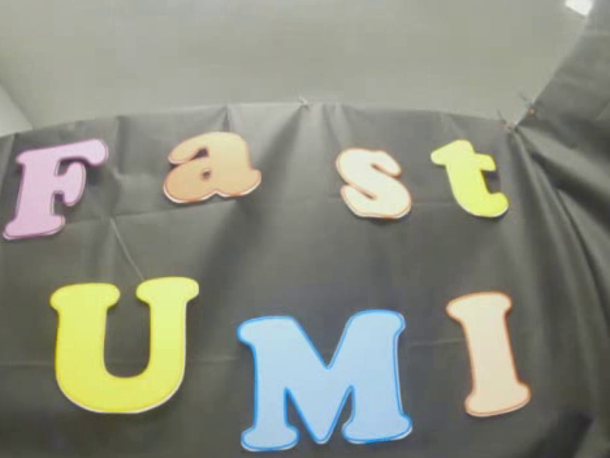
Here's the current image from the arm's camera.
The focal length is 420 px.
How far off is pixel (x=72, y=227) from pixel (x=311, y=219)? Give it in cm.
Roughly 62.5 centimetres in a straight line.
I wonder if pixel (x=321, y=355) is further away from the camera than pixel (x=324, y=67). (Y/N)
N
how far away is pixel (x=72, y=227) from the camera in this shot
Give it in cm.
Roughly 97.4 centimetres.
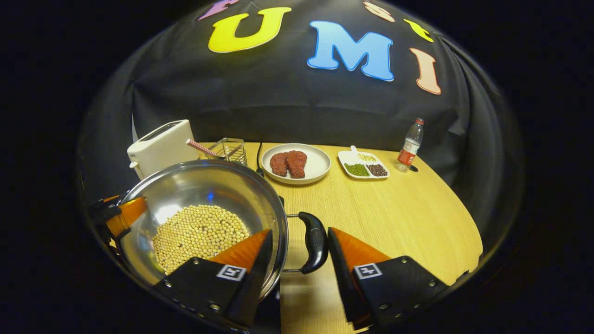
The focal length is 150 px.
How far off is pixel (x=277, y=168) from pixel (x=204, y=121)? Give it in cm.
Roughly 44.1 centimetres in a straight line.
I wonder if pixel (x=347, y=134) is further away from the camera than pixel (x=277, y=168). (Y/N)
Y
how far away is pixel (x=335, y=119) from the camera in this shot
Give it in cm.
Roughly 53.0 centimetres.
